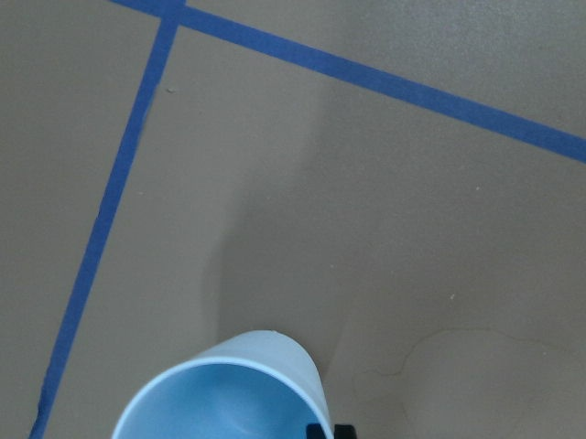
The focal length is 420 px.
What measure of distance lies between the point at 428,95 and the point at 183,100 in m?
0.122

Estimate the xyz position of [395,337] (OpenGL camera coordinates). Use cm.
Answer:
(5.1, -5.9, -21.1)

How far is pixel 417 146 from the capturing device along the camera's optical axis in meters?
0.204

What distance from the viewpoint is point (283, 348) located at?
19.9 cm

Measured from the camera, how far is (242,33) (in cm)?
21.2

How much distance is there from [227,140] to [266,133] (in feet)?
0.068

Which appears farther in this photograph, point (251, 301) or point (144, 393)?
point (251, 301)

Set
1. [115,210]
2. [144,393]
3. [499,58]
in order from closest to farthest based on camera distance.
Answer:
1. [144,393]
2. [499,58]
3. [115,210]

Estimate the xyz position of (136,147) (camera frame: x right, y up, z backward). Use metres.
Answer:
(-0.083, 0.037, -0.224)

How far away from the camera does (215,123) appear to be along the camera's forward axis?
21.7 centimetres

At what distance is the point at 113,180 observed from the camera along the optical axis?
0.744 feet

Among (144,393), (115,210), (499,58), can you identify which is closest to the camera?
(144,393)

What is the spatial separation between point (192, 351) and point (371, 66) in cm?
17.3

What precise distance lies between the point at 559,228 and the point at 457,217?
47 mm

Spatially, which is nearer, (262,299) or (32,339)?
(262,299)

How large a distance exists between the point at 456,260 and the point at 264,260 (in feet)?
0.311

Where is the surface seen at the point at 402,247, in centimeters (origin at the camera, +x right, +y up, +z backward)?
(5.4, -1.4, -20.8)

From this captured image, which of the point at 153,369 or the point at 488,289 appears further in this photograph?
the point at 153,369

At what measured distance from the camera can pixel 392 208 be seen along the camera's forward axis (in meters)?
0.207

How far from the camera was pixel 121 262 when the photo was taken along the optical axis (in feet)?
0.751

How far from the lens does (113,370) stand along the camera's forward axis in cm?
23.4

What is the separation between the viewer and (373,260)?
210mm

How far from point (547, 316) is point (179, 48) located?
0.225m
